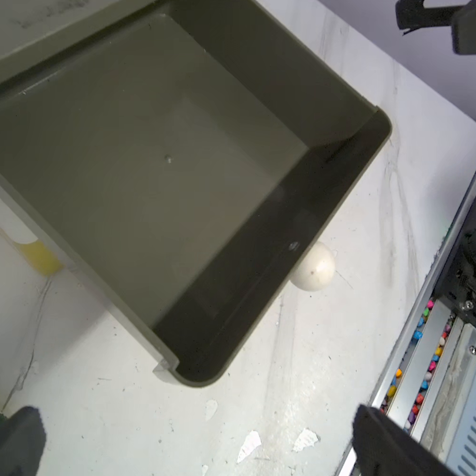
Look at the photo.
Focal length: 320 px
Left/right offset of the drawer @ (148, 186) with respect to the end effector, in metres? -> Left: 0.035 metres.
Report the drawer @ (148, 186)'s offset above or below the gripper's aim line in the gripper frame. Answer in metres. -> Up: 0.026 metres.
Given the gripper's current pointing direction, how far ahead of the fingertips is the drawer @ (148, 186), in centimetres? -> 13.9 centimetres.
